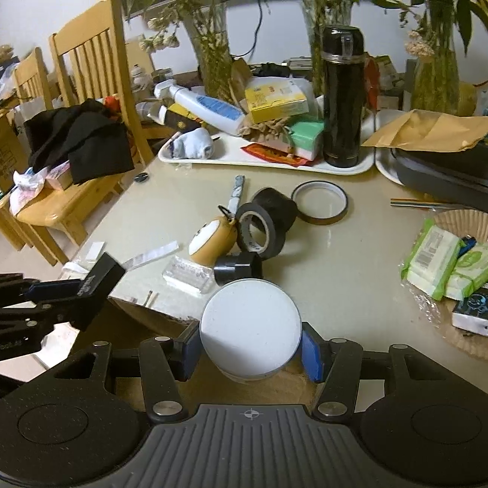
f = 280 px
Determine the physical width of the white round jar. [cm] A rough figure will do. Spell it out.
Five centimetres.
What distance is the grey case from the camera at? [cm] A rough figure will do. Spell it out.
Thirty centimetres.
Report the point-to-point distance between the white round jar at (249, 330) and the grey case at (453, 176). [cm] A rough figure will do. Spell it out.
Thirty-six centimetres.
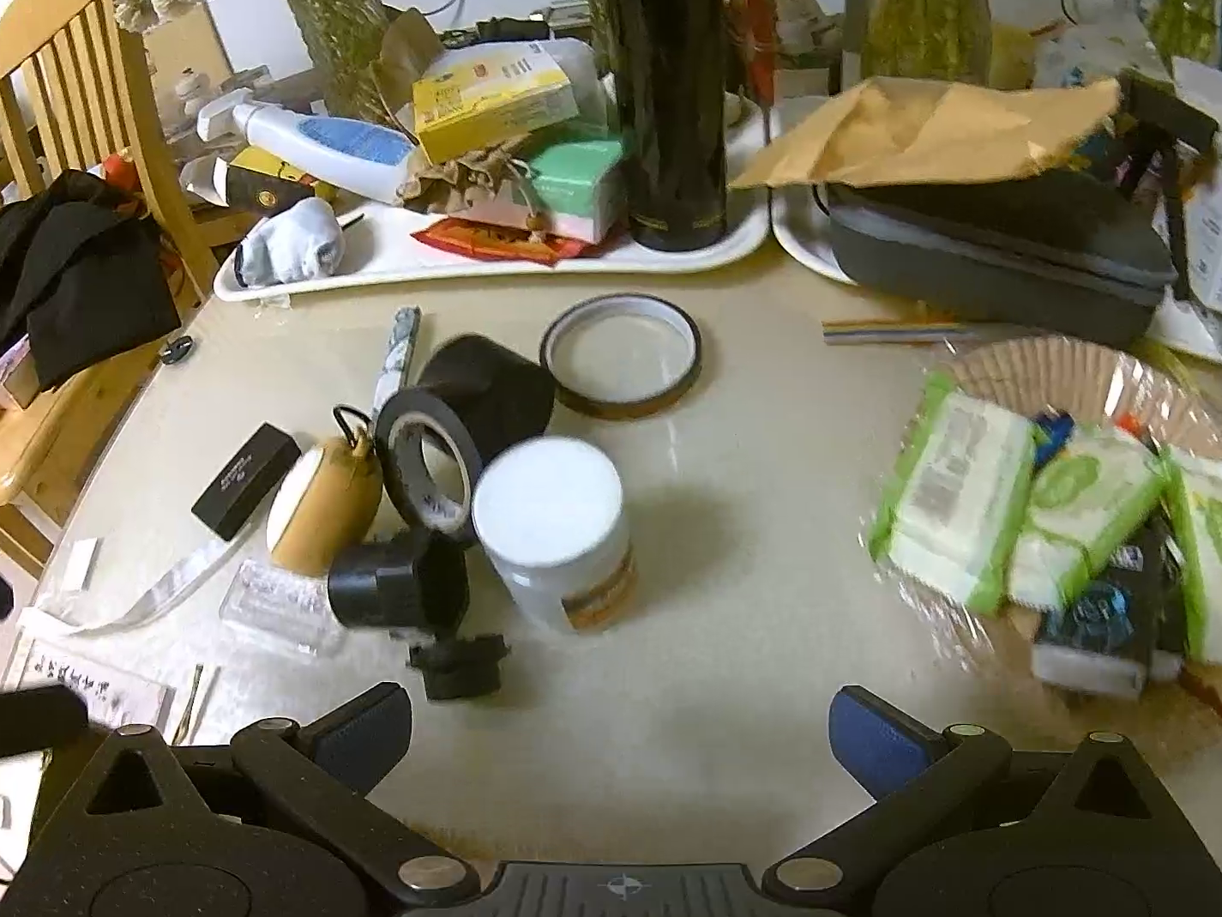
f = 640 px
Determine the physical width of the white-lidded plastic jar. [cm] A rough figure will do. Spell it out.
Five centimetres.
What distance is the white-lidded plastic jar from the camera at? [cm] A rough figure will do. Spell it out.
Twenty-one centimetres.
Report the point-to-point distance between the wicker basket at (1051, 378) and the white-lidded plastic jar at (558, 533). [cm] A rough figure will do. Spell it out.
Twenty-seven centimetres.
